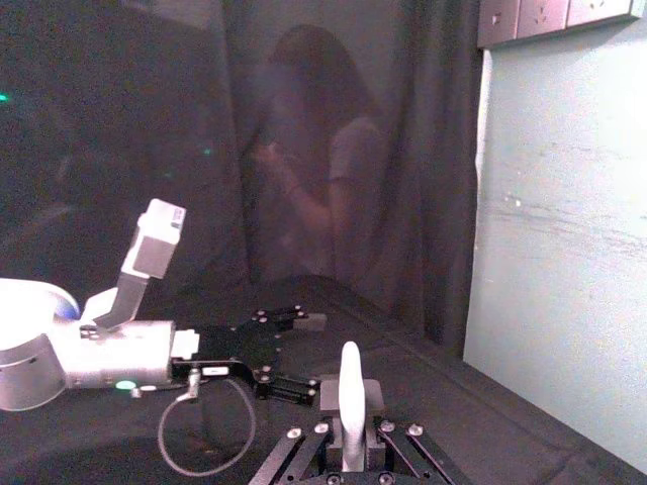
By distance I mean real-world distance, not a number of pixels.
The spot at <202, 20> and the spot at <47, 437> are 25 in apart.
Measured from the camera, the spot at <602, 67> is 25 in away.
The spot at <471, 134> and the spot at <602, 67> are 9 in apart.
Relative to the camera, the spot at <117, 171> sits at a depth of 27 in.
